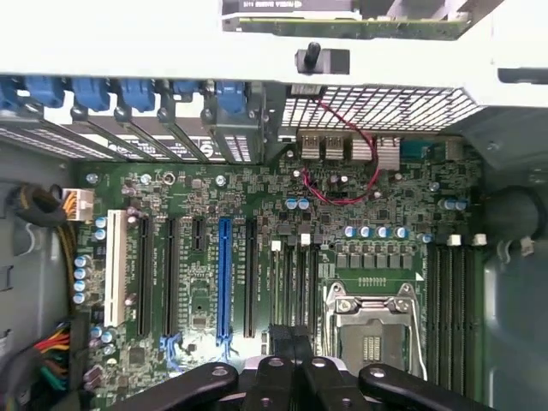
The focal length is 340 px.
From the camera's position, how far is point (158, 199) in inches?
10.41

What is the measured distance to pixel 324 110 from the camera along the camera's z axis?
197 mm

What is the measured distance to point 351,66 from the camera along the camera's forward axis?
0.389 ft

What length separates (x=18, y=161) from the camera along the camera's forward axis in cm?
20.7

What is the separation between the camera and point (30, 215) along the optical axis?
0.656 feet

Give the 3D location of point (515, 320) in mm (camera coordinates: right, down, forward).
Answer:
(175, 80, 241)

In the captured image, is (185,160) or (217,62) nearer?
(217,62)

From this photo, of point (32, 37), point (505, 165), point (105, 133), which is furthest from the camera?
point (505, 165)

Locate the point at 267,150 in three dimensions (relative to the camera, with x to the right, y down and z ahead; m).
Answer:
(-0.005, -0.047, 0.269)

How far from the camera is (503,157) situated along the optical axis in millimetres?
209

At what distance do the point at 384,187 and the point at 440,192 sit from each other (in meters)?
0.046

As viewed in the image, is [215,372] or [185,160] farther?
[185,160]

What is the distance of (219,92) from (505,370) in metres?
0.279

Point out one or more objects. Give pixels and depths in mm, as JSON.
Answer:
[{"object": "CPU socket", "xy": [371, 330], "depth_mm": 263}]

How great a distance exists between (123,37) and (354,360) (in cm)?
25.7

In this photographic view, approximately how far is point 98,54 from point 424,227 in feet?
0.810

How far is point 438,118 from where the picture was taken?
20.6 cm

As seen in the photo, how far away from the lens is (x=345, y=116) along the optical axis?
0.206 metres
